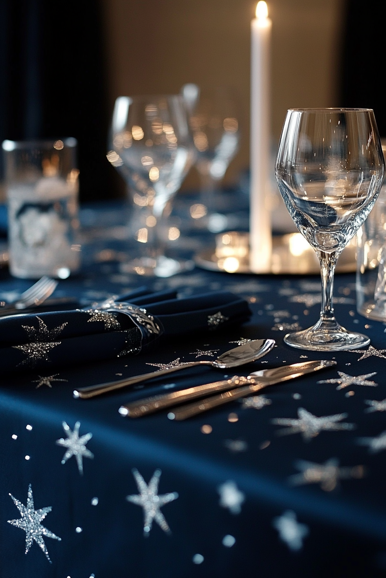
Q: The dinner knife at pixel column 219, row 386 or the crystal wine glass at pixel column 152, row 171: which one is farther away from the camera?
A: The crystal wine glass.
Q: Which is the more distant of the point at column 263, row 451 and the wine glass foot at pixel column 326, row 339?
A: The wine glass foot at pixel column 326, row 339.
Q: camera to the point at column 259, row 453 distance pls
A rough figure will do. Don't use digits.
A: Sixty-nine centimetres.
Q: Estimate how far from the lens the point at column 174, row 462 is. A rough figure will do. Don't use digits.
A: Seventy centimetres.
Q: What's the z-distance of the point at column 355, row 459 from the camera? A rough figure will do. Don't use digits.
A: Sixty-eight centimetres.
